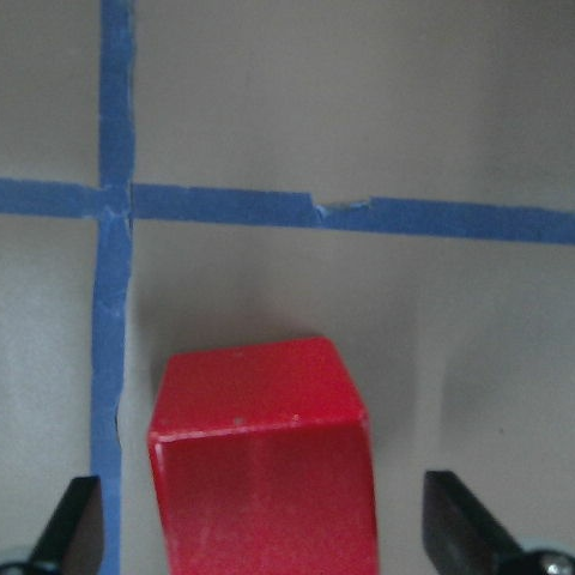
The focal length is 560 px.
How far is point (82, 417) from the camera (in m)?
0.17
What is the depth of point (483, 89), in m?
0.15
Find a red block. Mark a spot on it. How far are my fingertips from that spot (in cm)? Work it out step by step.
Where the fingertips would meet: pixel (259, 488), depth ≈ 16.0 cm
Red block: pixel (259, 442), depth ≈ 12.0 cm
Forward = object depth - fingertip depth = 12.0 - 16.0 = -4.0 cm
Right of the fingertips ≈ -0.3 cm
Down from the fingertips ≈ -2.4 cm
Distance = √(forward² + right² + down²) = √((-4.0)² + (-0.3)² + (-2.4)²) = 4.7 cm
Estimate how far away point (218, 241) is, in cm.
15.8
